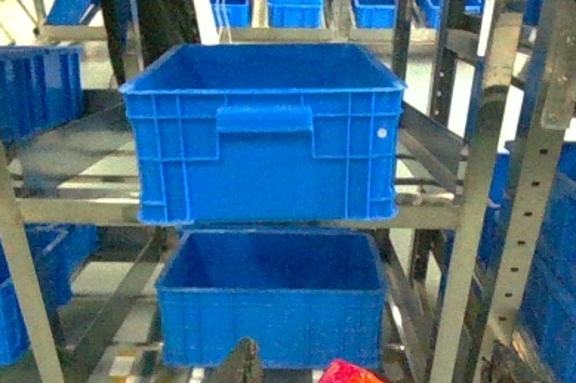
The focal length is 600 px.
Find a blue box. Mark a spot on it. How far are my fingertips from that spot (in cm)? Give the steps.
Where the fingertips would meet: at (358, 368), depth ≈ 10.1 cm
Blue box: at (302, 293), depth ≈ 107.2 cm
Forward = object depth − fingertip depth = 107.2 − 10.1 = 97.1 cm
Right of the fingertips ≈ -1.4 cm
Down from the fingertips ≈ 8.5 cm
Straight-line distance = √(forward² + right² + down²) = √(97.1² + (-1.4)² + 8.5²) = 97.5 cm
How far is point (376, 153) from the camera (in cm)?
69.6
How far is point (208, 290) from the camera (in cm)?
106.8
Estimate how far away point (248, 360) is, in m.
0.088
